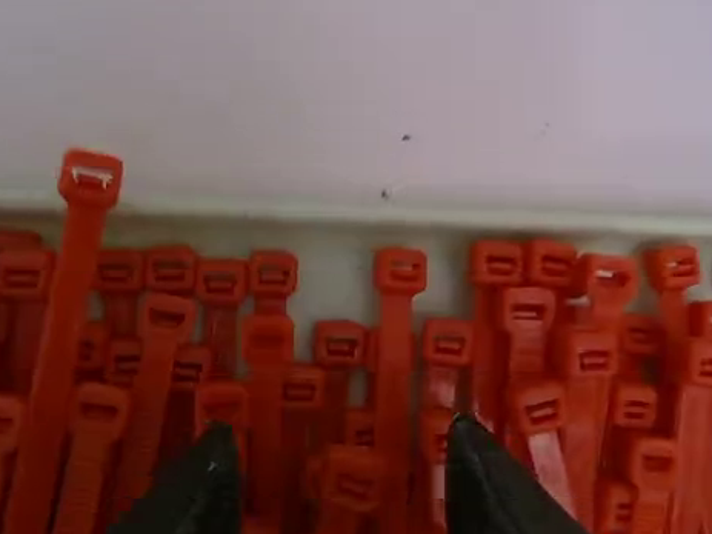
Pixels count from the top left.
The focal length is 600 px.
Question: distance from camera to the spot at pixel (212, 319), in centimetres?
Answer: Approx. 11.0 centimetres

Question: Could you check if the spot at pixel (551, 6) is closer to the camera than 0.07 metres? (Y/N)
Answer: N

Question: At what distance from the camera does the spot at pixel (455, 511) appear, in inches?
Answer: Approx. 3.6 inches

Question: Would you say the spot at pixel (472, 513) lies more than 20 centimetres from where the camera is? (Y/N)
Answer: N

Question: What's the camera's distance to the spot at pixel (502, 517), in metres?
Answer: Approx. 0.067 metres

